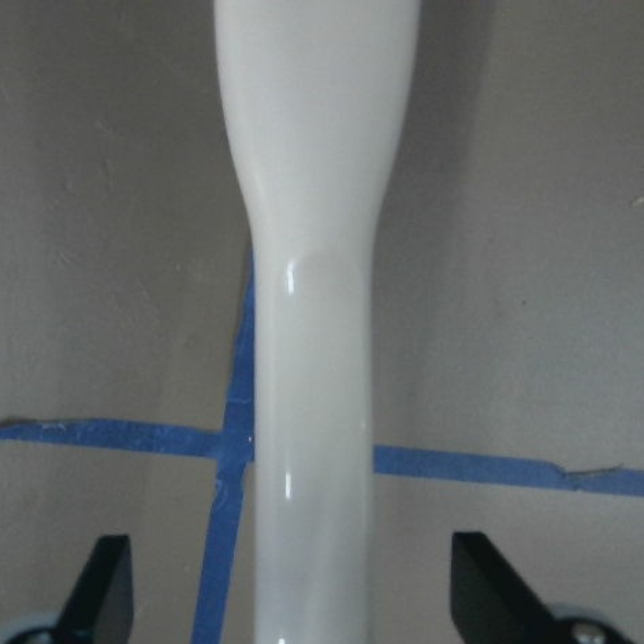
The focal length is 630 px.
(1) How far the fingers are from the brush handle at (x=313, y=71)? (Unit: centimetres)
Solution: 11.5 centimetres.
